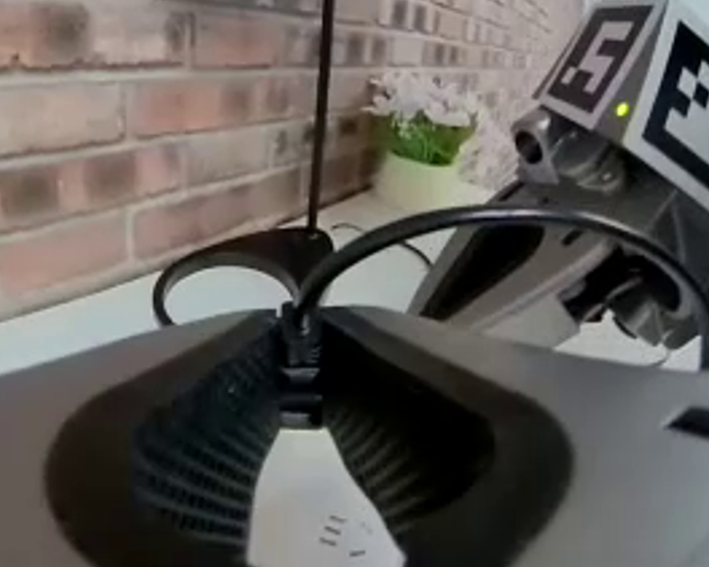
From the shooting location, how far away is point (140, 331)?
1.031 ft

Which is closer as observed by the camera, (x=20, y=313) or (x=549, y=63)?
(x=20, y=313)

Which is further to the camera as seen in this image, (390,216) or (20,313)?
(390,216)

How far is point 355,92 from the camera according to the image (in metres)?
0.517

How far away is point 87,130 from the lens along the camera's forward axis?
0.253 metres

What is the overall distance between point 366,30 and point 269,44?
189 mm

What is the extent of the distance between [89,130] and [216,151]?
0.135 meters

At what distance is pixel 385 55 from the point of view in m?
0.537

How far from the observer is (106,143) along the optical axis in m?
0.272

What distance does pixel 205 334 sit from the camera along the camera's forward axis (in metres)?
0.099

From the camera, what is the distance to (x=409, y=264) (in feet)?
1.563

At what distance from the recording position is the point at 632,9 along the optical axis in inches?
5.16

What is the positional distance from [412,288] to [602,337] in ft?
0.648

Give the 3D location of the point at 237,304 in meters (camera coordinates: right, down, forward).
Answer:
(-0.102, 0.022, 0.367)

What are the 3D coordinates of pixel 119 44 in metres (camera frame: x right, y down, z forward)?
(-0.179, -0.168, 0.234)

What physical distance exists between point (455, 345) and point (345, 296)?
0.316 meters

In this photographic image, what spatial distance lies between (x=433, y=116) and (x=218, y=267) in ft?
1.117

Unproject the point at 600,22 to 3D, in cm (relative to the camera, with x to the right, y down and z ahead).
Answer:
(12.0, -10.7, 14.9)

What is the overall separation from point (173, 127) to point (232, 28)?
0.365 ft

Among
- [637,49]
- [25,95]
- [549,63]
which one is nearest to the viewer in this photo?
[637,49]

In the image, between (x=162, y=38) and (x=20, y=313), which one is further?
(x=20, y=313)

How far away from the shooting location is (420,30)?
0.594 m

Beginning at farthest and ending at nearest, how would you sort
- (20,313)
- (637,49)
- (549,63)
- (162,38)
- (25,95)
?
1. (549,63)
2. (20,313)
3. (162,38)
4. (25,95)
5. (637,49)
